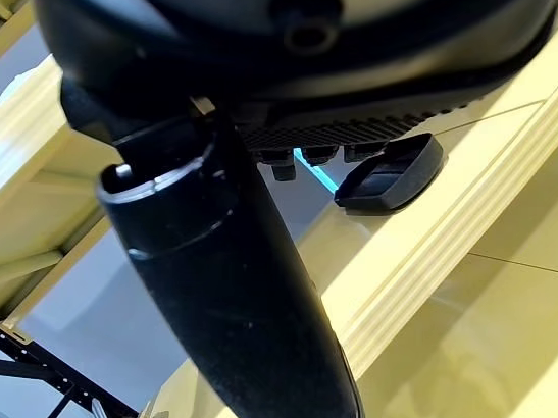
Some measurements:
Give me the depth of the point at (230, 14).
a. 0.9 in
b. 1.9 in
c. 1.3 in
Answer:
b.
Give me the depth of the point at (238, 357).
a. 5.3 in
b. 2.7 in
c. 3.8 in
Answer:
b.
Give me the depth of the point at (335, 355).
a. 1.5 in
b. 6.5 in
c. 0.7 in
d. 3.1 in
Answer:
d.
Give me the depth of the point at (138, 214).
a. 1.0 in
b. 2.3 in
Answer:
b.
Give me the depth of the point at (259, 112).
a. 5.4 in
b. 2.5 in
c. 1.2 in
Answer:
b.
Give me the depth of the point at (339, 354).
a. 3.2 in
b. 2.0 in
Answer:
a.
